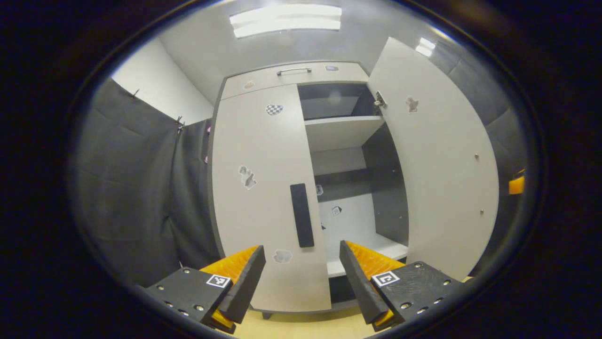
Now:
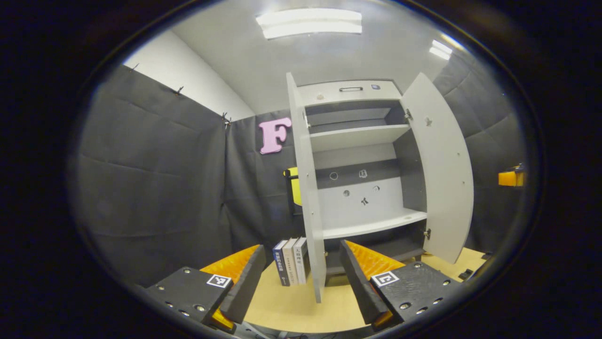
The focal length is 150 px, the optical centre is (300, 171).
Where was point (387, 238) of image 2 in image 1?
hidden
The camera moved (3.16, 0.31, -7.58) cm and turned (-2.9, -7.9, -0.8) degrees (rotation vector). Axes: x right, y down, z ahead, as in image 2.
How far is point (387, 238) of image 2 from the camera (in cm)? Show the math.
In image 1: hidden, so can't triangulate
Estimated depth ≈ 79.8 cm
